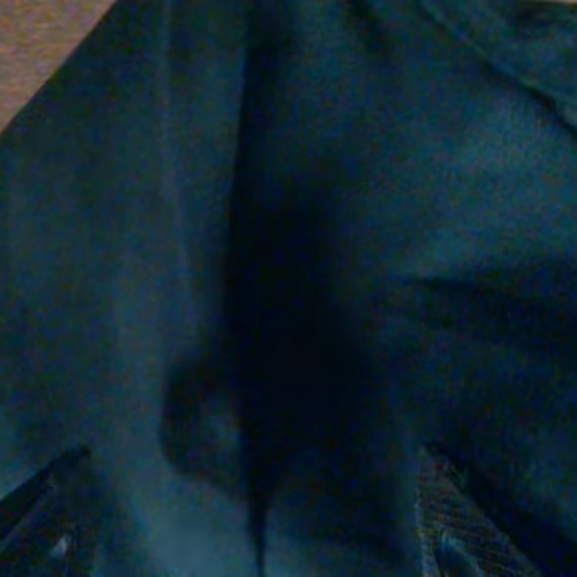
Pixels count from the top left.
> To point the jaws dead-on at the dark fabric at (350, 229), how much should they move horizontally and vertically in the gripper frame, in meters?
Right 0.021m, up 0.032m.
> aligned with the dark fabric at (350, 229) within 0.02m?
No.
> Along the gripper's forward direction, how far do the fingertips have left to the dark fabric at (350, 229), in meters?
Approximately 0.040m.
